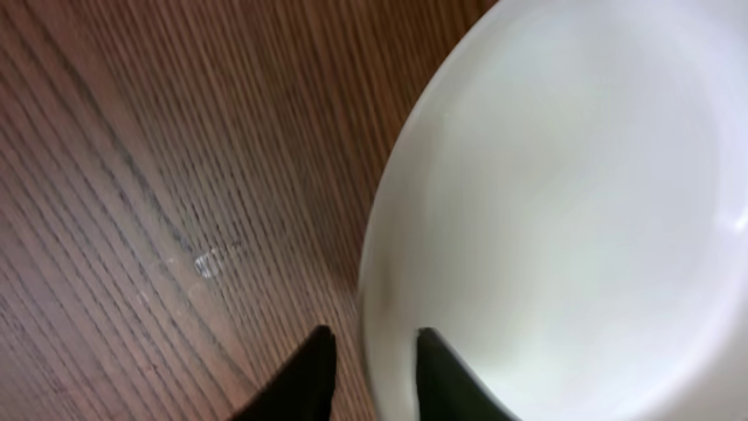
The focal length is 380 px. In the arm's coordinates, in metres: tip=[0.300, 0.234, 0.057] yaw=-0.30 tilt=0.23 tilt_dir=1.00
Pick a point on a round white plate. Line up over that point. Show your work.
Round white plate: at (556, 243)
Spot straight below the gripper: (363, 256)
Gap right in the picture ≈ 0.083 m
Gap up in the picture ≈ 0.005 m
Picture right, in the arm's axes = (cos(yaw), sin(yaw)) = (cos(-0.30), sin(-0.30)) = (0.955, -0.296)
Picture up, in the arm's axes = (-sin(yaw), cos(yaw)) = (0.296, 0.955)
Move = gap right · picture right + gap up · picture up = 0.083 · (0.955, -0.296) + 0.005 · (0.296, 0.955) = (0.081, -0.020) m
Goal = tip + move = (0.300, 0.234) + (0.081, -0.020) = (0.381, 0.214) m
Length of the move = √(0.081² + (-0.020)²) = 0.083 m
Lined up before the move (within 0.02 m)? 0.083 ≥ 0.02, so no
